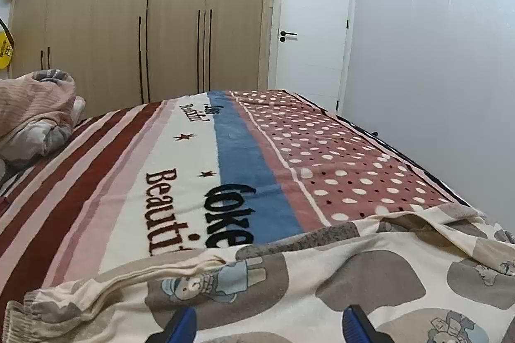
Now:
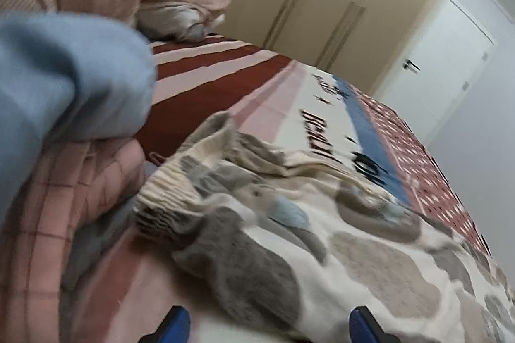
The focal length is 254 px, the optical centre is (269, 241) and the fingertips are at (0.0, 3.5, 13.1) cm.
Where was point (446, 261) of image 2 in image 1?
[348, 287]
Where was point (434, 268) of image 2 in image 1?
[324, 320]
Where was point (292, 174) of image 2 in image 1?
[96, 312]
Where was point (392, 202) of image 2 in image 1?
[228, 264]
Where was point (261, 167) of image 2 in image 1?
[65, 329]
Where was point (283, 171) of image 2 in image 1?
[85, 316]
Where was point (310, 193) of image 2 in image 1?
[121, 321]
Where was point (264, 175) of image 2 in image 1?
[72, 331]
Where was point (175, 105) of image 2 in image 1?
[23, 264]
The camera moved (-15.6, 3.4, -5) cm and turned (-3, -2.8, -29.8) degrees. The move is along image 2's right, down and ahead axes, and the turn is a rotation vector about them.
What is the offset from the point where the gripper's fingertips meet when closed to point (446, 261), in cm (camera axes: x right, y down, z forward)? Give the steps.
In image 1: (348, 287)
Lens distortion: too large to triangulate
Depth by eye ≈ 25.0 cm
Right of the camera ≈ 21.2 cm
Down from the camera ≈ 2.4 cm
From the fingertips = (right, down, depth) - fingertips = (21.2, 2.4, 25.0) - (0.0, 3.5, 13.1) = (21.2, -1.1, 11.9) cm
Between the fingers? no
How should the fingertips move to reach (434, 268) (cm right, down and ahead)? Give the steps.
In image 1: (324, 320)
Lens distortion: too large to triangulate
Depth by eye ≈ 22.9 cm
Right of the camera ≈ 17.7 cm
Down from the camera ≈ 2.9 cm
From the fingertips = (right, down, depth) - fingertips = (17.7, 2.9, 22.9) - (0.0, 3.5, 13.1) = (17.7, -0.6, 9.8) cm
Between the fingers? no
